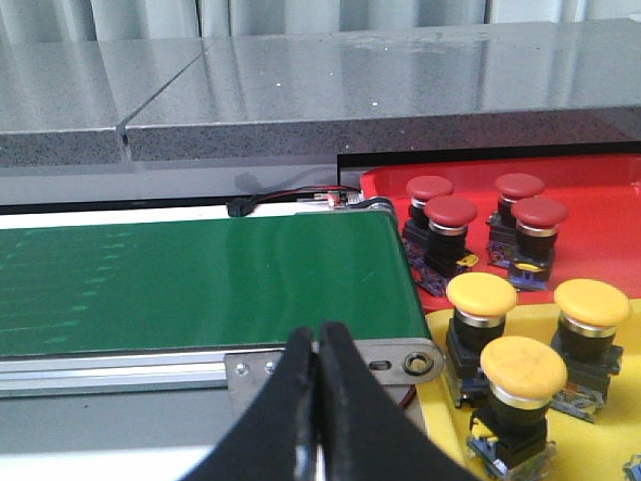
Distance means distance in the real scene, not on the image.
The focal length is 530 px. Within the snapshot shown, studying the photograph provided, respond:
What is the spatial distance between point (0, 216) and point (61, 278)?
1.046ft

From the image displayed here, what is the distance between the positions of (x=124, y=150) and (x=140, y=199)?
6.8 cm

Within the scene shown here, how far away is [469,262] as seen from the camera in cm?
41.0

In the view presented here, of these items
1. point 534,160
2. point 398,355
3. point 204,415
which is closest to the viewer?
point 398,355

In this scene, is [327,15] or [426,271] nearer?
[426,271]

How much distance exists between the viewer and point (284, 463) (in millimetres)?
67

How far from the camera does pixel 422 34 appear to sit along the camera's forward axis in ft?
3.265

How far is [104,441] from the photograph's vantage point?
0.323m

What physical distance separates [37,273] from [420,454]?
0.352 meters

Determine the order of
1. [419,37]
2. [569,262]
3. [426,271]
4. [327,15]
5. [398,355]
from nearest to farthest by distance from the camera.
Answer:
[398,355] < [426,271] < [569,262] < [419,37] < [327,15]

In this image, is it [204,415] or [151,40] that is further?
[151,40]

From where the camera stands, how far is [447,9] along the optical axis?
1161mm

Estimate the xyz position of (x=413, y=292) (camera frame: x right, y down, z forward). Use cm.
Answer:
(5.6, 3.1, 32.4)

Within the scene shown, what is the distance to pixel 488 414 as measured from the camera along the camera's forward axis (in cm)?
27.8

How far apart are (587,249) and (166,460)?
1.265ft

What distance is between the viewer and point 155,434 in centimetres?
32.6

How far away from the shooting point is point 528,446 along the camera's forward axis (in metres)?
0.270

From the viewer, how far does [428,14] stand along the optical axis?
1.171 m

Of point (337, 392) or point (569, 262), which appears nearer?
point (337, 392)

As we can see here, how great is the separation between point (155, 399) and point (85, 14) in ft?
3.504

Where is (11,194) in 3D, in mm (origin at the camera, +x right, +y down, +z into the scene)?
(-346, -51, 597)

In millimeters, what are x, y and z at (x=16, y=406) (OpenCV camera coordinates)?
(-190, 104, 339)

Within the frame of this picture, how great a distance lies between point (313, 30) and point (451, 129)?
732 mm
